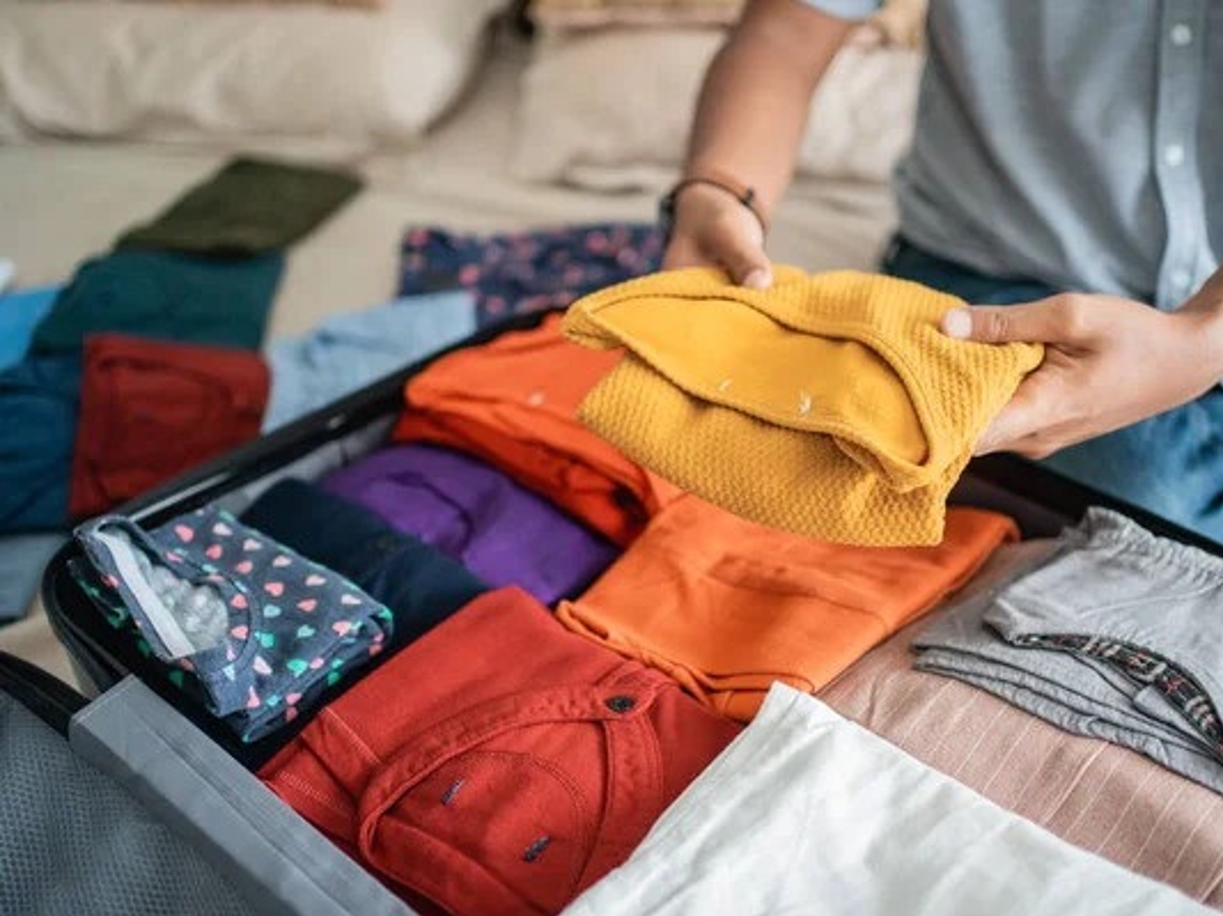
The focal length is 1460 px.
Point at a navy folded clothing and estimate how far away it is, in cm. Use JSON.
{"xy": [164, 301], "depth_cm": 146.2}
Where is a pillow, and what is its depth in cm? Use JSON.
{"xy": [659, 99], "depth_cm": 164.5}
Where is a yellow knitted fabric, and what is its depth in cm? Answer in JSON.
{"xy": [799, 396], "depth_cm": 88.1}
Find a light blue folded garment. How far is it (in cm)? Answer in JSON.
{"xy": [361, 350], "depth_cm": 140.0}
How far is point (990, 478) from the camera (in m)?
1.08
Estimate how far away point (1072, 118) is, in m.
1.08
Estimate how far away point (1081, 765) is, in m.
0.86
